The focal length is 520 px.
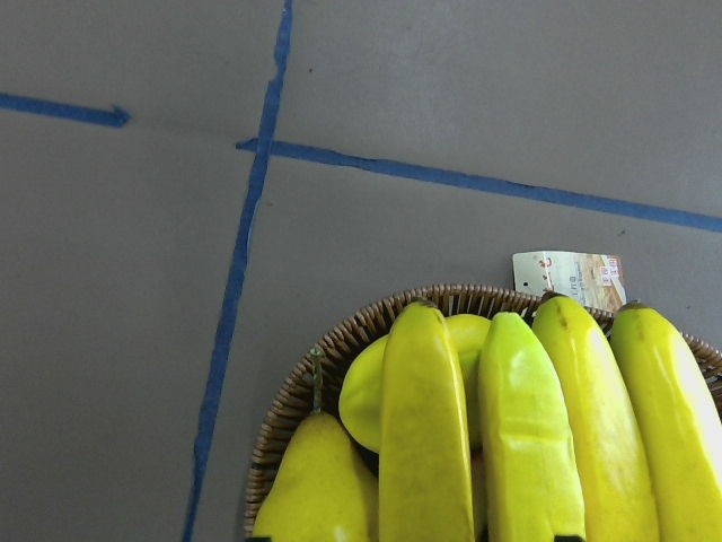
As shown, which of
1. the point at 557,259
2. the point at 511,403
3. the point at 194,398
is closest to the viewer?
the point at 511,403

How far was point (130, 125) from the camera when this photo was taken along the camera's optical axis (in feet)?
1.090

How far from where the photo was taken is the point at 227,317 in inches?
12.57

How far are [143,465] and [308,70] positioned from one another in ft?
0.874

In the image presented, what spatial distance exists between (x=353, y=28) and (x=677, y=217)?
0.833 ft

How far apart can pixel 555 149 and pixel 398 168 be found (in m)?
0.108

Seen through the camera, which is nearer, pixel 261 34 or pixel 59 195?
pixel 59 195

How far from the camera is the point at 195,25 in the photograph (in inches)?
13.61

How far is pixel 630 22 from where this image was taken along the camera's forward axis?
372 mm

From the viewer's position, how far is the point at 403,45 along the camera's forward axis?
13.98 inches

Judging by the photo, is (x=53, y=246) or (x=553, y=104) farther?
(x=553, y=104)

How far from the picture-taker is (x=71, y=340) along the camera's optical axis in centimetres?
31.1

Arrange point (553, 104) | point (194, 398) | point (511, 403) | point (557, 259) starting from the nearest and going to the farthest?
point (511, 403), point (194, 398), point (557, 259), point (553, 104)

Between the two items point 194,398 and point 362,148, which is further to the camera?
point 362,148

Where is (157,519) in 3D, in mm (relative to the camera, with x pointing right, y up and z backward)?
(-118, -144, -299)

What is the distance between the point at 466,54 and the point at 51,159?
279 mm

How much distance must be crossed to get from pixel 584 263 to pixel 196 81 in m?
0.278

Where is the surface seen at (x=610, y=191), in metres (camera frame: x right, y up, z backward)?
(0.167, 0.052, -0.351)

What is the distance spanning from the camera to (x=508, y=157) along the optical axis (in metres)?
0.349

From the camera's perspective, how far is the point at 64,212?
0.321 metres

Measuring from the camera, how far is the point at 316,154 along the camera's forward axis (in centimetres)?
33.9

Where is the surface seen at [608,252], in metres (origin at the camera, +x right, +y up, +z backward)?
(0.163, 0.011, -0.345)

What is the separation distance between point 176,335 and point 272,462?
0.100 metres
